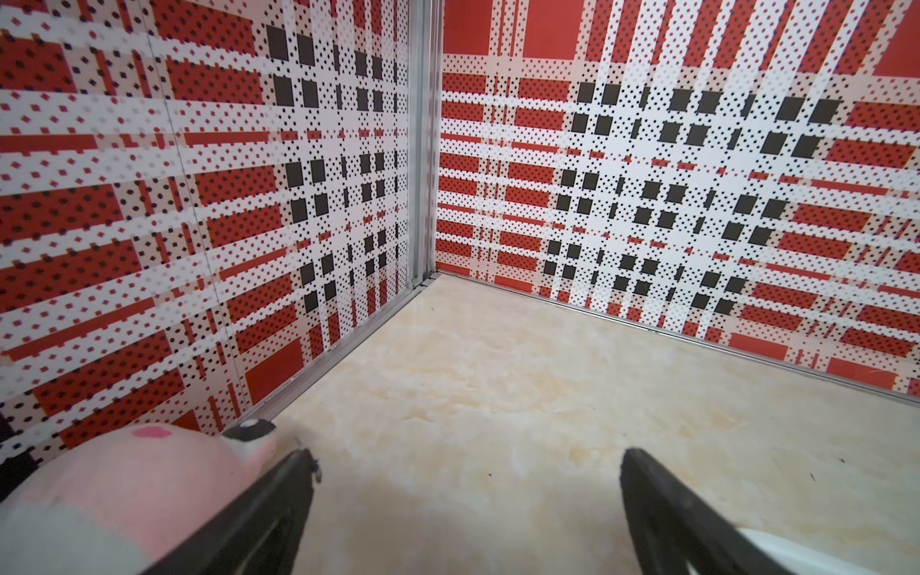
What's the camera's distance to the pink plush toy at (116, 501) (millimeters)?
134 mm
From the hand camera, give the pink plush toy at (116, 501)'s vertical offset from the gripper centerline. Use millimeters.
down: 49 mm
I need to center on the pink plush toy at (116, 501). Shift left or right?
left
